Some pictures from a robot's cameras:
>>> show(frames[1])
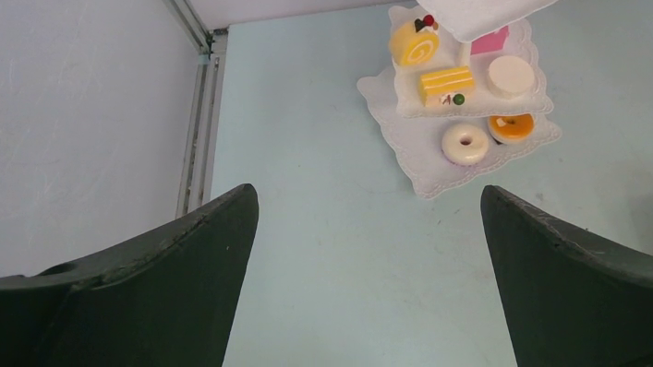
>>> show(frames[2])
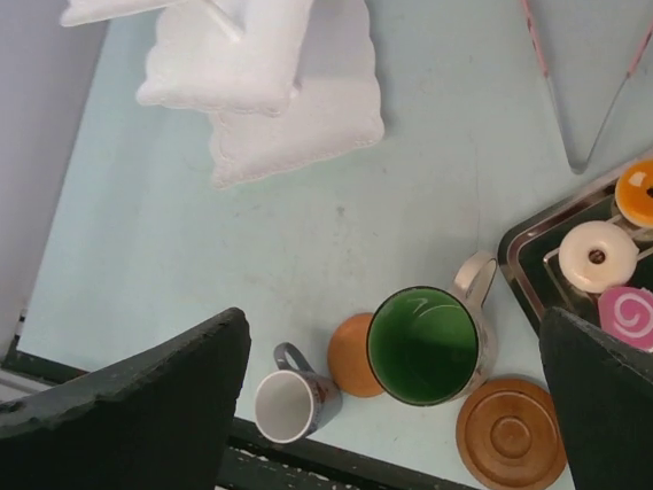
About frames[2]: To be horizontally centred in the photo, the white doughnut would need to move left.
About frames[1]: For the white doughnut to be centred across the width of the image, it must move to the left.
